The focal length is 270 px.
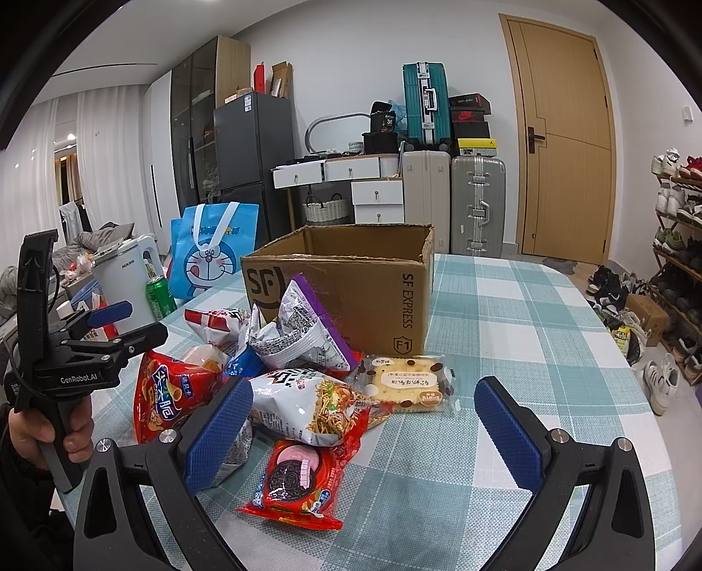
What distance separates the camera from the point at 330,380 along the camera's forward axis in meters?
0.171

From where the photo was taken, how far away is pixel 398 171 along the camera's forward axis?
174.8 cm

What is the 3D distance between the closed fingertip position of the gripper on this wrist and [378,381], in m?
0.105

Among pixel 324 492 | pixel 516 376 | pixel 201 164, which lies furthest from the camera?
pixel 201 164

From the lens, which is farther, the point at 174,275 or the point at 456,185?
the point at 456,185

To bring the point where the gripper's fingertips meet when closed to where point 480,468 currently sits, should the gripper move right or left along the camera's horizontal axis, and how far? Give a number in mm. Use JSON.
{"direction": "right", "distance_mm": 83}

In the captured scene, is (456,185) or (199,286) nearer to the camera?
(199,286)

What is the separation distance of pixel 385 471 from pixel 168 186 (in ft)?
12.336

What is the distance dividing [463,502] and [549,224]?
2.653 m

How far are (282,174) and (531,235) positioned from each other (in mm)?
2256

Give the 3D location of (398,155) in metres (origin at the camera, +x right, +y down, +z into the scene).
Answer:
(0.243, -1.052, 1.699)

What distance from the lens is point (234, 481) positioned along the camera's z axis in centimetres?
15.2

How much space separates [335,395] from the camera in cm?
15.4

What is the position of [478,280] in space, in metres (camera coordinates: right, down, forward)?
(0.203, -0.042, 0.448)

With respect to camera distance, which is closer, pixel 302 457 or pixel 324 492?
pixel 324 492

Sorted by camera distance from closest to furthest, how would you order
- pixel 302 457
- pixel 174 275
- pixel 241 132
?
pixel 302 457
pixel 174 275
pixel 241 132

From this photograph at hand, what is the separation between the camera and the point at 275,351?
19.1cm

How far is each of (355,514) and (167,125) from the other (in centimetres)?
387.5

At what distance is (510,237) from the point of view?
86.29 inches

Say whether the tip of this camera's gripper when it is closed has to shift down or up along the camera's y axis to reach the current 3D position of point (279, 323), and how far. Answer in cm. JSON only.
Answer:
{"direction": "up", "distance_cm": 2.2}

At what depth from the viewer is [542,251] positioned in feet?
6.995

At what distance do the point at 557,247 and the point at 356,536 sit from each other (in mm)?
2783

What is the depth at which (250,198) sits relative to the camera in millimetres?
2115

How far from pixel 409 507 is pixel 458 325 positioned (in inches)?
9.23

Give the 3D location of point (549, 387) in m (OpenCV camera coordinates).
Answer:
(0.184, 0.083, 0.210)

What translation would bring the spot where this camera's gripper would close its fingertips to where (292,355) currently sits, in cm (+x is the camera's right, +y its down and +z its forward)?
(-5.4, 0.2, 6.4)

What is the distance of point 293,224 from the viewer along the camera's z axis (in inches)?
91.47
